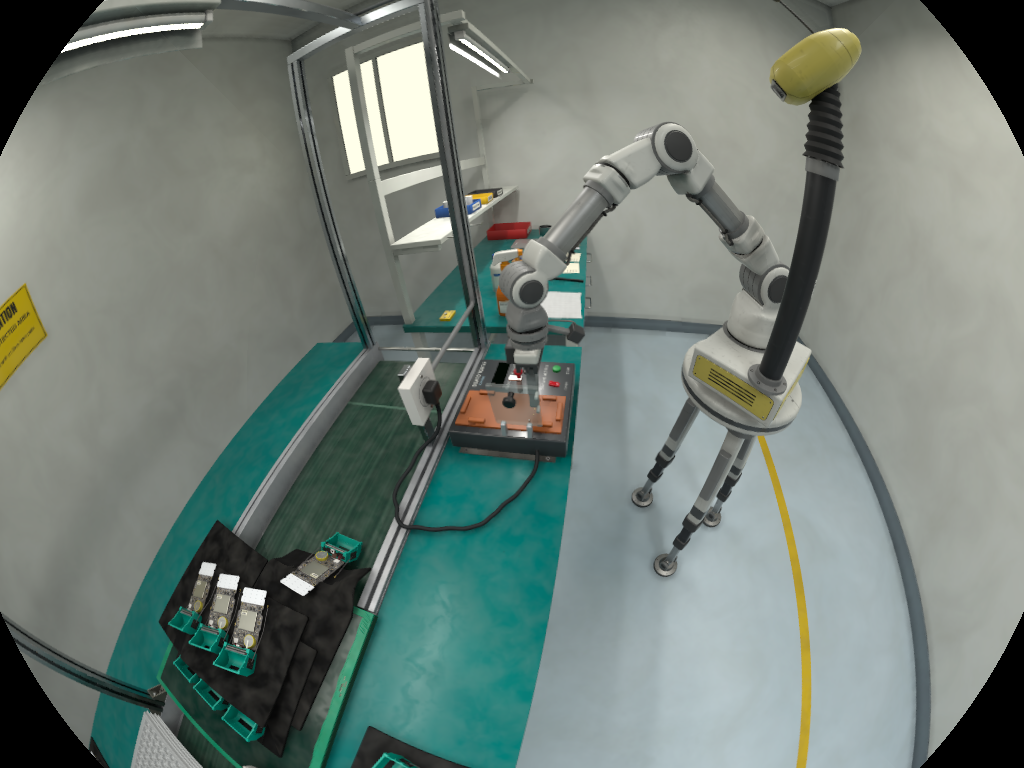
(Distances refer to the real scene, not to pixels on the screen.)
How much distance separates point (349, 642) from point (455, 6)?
278.2 centimetres

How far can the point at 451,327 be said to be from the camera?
1.115 metres

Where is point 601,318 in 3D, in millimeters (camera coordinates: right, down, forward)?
(652, -477, 2373)

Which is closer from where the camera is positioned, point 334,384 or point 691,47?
point 334,384

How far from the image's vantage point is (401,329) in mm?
2717

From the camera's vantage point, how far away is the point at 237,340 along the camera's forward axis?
5.283 ft

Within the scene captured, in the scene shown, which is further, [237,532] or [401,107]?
[401,107]

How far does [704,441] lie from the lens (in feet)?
4.978

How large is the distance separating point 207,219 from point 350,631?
2.183 m

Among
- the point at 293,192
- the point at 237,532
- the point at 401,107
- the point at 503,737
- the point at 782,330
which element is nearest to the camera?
the point at 503,737

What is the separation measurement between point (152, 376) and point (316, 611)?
170.6 centimetres

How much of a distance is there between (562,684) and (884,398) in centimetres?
209.4

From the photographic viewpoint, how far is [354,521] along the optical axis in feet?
2.052

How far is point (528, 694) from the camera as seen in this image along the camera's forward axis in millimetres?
327

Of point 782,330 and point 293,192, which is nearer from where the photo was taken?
point 782,330

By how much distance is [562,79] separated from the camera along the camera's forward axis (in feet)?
4.508

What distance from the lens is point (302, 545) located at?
57.6 cm

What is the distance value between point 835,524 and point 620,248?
2049 millimetres

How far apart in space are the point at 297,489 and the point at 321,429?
0.195 m

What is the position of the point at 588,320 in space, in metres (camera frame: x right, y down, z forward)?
(0.562, -0.466, 2.407)

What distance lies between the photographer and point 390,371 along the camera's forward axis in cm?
103.3

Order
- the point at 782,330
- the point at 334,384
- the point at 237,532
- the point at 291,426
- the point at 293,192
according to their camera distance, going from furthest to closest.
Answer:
the point at 293,192 > the point at 334,384 > the point at 291,426 > the point at 237,532 > the point at 782,330

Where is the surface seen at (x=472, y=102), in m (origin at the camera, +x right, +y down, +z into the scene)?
(-0.241, -1.721, 1.553)
